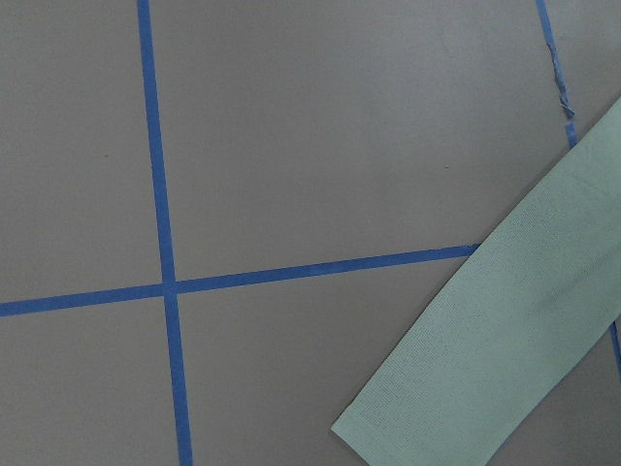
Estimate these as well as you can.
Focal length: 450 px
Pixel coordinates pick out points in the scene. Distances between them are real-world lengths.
(1) Length of the straight line joining point 437,438 and point 107,150? Roughly is fine. Write numbers in words.
Solution: Thirty-six centimetres
(2) Length of the straight line joining point 193,105 and point 518,152? Roughly is fine. Write numbers in words.
Solution: Thirty-one centimetres
(3) Length of the straight line joining point 466,127 and point 489,440? Roughly is fine. Write numbers in words.
Solution: Twenty-eight centimetres
(4) How far does the camera sit from point 193,105? Roughly is fine. Write numbers in words.
Solution: Thirty-nine centimetres
(5) From the camera, how far is point 107,150? Roughly is fine. Write numbers in words.
Solution: Thirty-seven centimetres
(6) Looking at this photo, what's the depth of point 466,127? Roughly is fine. Write numbers in words.
Solution: Forty-three centimetres
(7) What's the z-distance of point 518,152 from the camera? Roughly is fine. Write numbers in words.
Solution: Forty-four centimetres
(8) What depth does the camera see point 541,254 at? Roughly is fine. Write numbers in words.
Solution: Forty-two centimetres
